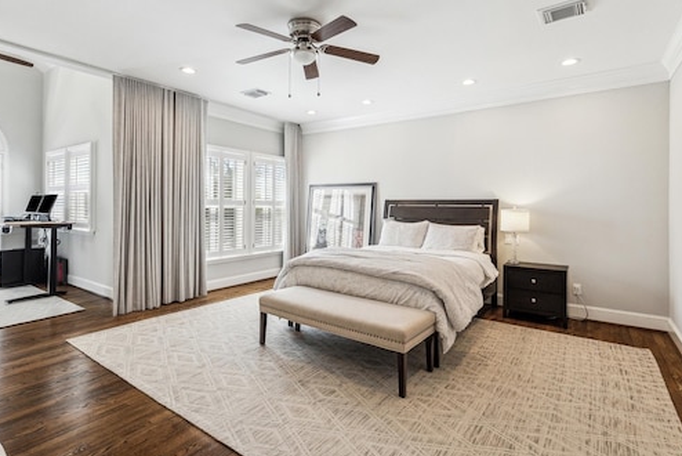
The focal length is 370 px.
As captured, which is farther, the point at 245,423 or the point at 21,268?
the point at 21,268

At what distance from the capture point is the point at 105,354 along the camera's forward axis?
323 cm

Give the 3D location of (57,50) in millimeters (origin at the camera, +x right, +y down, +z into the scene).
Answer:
(-2879, -1802, 3490)

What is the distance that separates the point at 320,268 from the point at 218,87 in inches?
112

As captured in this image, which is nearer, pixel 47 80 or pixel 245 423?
pixel 245 423

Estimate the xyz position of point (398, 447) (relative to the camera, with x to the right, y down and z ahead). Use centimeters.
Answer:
(31, 120, 213)

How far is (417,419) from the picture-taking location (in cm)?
240

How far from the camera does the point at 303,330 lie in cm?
392

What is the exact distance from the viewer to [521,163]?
4.85m

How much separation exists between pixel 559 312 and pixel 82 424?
4.42m

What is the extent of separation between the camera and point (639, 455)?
2133 millimetres

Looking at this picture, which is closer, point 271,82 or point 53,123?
point 271,82

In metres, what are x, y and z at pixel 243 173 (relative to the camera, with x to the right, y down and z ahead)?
(-1.65, -0.93, 6.08)

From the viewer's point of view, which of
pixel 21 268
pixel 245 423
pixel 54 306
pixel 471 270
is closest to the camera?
pixel 245 423

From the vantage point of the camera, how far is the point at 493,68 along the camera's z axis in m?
4.06

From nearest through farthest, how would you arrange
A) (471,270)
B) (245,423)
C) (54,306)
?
(245,423) → (471,270) → (54,306)

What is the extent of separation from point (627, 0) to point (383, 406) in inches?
134

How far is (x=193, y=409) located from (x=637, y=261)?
4.64m

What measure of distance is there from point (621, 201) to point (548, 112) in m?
1.31

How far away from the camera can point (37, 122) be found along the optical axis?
21.2ft

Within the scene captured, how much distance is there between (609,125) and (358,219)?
3.52m

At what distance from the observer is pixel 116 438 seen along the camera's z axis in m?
2.13

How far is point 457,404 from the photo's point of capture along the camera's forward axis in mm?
2590
